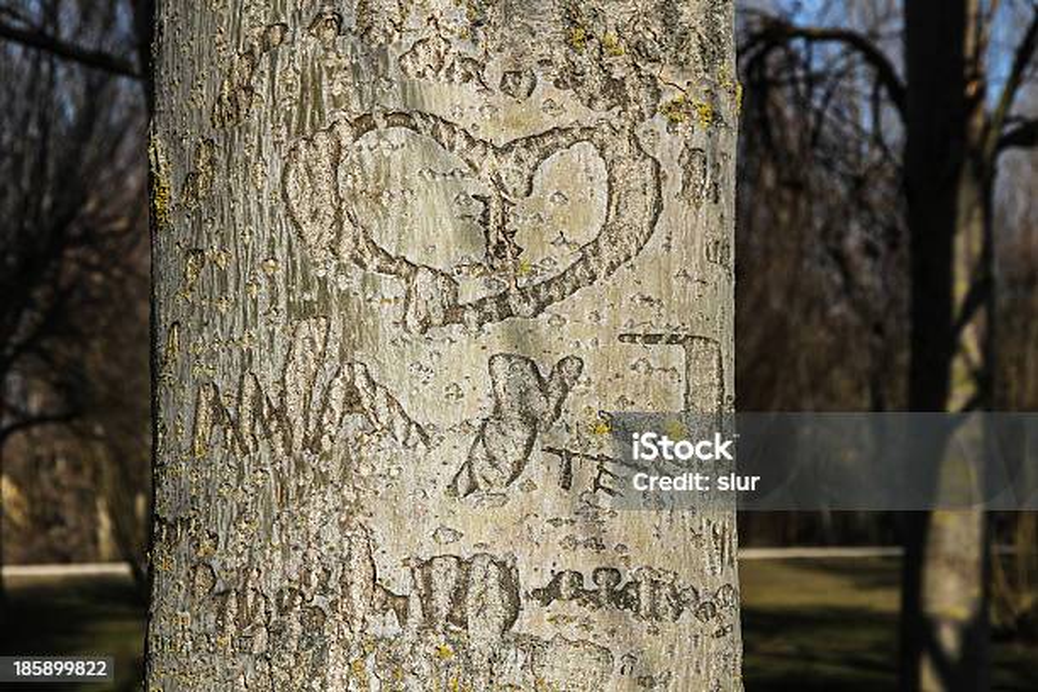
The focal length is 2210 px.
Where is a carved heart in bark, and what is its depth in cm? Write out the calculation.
Position in the image: (504, 187)
Opposite edges: (287, 204), (657, 214)
Size in pixels = √((657 - 287)² + (214 - 204)²) = 370 px
Physical size ≈ 23.0 cm
Depth = focal length · physical size / size in pixels = 2210 · 23.0 / 370 = 137.4 cm
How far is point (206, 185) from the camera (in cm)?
141.3
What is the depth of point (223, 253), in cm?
140.2
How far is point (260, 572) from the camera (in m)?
1.367
